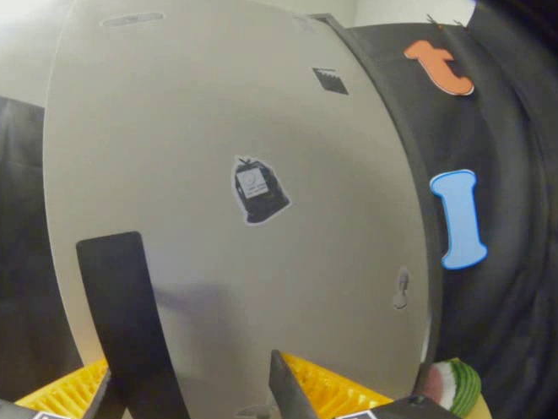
How far is the spot at pixel (64,337) from me, looking through this camera? Use centimeters. Answer in JSON.
=> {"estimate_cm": 55.2}
How far is the spot at pixel (55,334) from me, looking through this camera? Use centimeters. Answer in JSON.
=> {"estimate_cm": 52.4}
How far is the spot at pixel (32,250) from me, looking through this camera? Use centimeters. Answer in JSON.
=> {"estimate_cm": 54.5}
How far is the spot at pixel (35,378) from me, looking through this camera? Use centimeters. Answer in JSON.
=> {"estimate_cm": 38.3}
How far is the spot at pixel (446,234) from me, looking through this camera? Use centimeters. Answer in JSON.
=> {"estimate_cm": 66.1}
How far is the spot at pixel (11,235) from me, looking through this camera? Use centimeters. Answer in JSON.
=> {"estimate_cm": 48.4}
Tell me how far into the scene the spot at pixel (33,372) sits, measured from the camera. Use centimeters. Answer in JSON.
=> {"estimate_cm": 38.9}
